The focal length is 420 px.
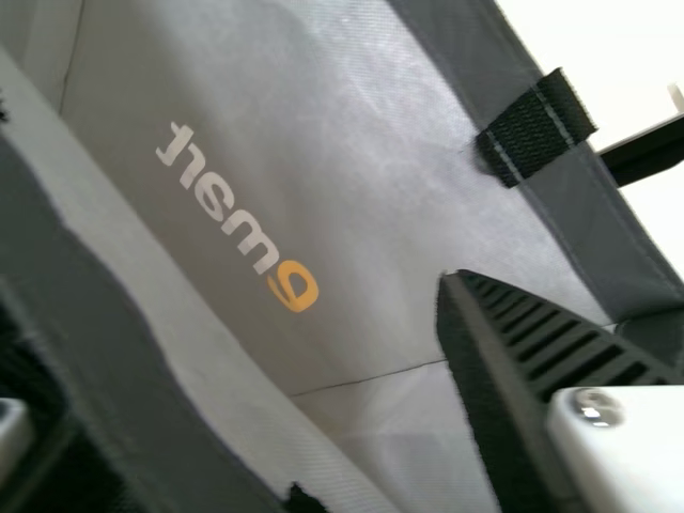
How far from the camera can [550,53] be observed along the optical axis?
426 millimetres

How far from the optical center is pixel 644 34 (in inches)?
14.48

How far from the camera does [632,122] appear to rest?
1.308 feet

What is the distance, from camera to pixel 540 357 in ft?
0.261

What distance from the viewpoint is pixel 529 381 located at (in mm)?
75

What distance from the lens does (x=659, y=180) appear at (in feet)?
1.316

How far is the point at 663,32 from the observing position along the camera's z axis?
35.9 cm

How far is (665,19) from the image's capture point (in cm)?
35.5
